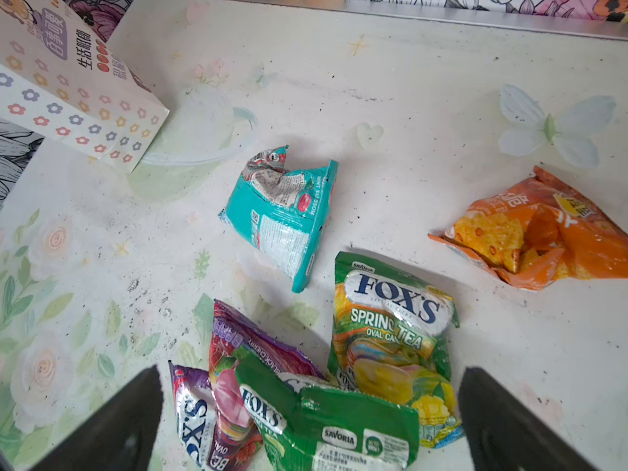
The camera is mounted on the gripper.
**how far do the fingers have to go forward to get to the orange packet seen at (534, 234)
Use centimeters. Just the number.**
14.0

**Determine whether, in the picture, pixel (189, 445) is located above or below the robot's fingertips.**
below

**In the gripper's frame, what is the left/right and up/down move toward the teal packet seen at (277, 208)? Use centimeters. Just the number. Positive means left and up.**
[3.1, -6.3]

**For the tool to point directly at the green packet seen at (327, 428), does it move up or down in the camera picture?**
down

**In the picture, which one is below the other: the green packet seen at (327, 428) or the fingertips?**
the green packet seen at (327, 428)

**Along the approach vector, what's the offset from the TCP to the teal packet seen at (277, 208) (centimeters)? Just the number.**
22.8

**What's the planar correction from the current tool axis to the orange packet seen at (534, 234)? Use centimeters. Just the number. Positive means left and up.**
[-17.1, -3.8]

